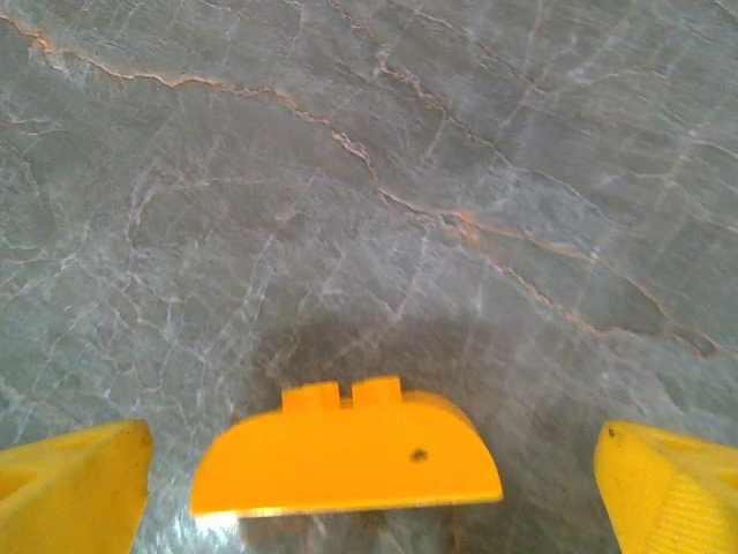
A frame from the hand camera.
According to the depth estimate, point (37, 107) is 15.3 cm from the camera.
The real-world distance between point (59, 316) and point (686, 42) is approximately 20.4 cm.
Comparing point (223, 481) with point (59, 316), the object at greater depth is point (59, 316).
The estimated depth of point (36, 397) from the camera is 13.4 cm.
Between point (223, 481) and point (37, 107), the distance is 14.4 cm.
